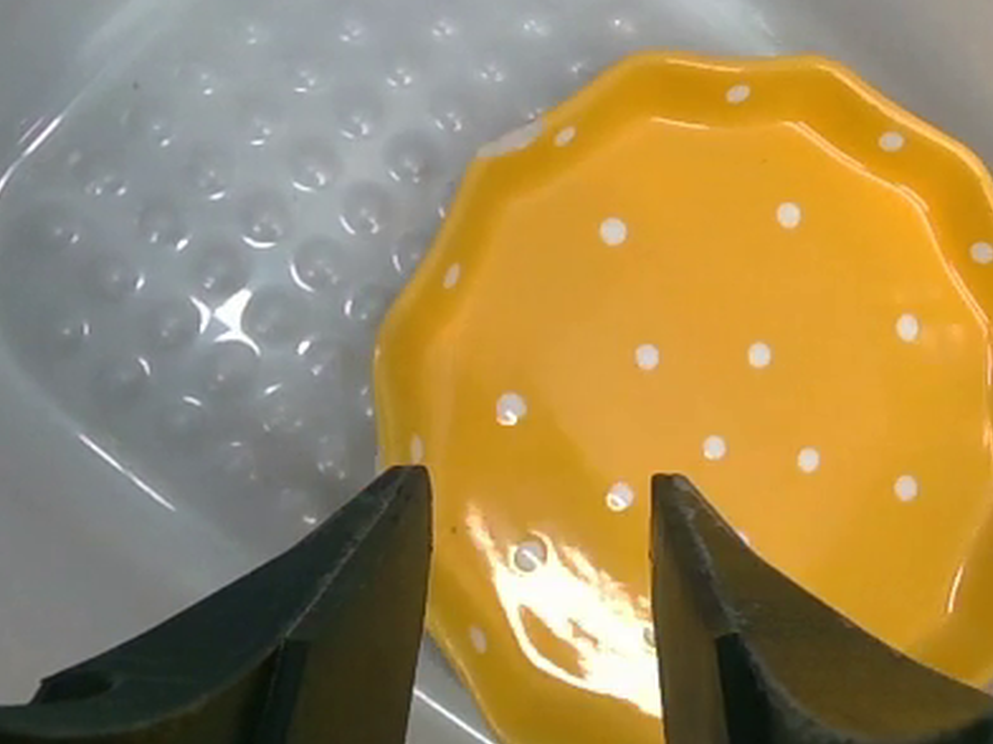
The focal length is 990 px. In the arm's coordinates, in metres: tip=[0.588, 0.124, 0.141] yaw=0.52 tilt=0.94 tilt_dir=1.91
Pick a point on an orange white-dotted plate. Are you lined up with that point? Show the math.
Orange white-dotted plate: at (738, 279)
Going straight down, the gripper lands at: (457, 459)
Error right in the image: about 0.076 m
Error up in the image: about 0.049 m
Image right, in the arm's axes = (cos(yaw), sin(yaw)) = (cos(0.52), sin(0.52)) = (0.868, 0.497)
Image up, in the arm's axes = (-sin(yaw), cos(yaw)) = (-0.497, 0.868)
Move = error right * image right + error up * image up = 0.076 * (0.868, 0.497) + 0.049 * (-0.497, 0.868) = (0.042, 0.080) m
Goal = tip + move = (0.588, 0.124) + (0.042, 0.080) = (0.630, 0.204) m
Length of the move = sqrt(0.042^2 + 0.080^2) = 0.090 m
Lined up (within 0.02 m)? 0.090 >= 0.02, so no
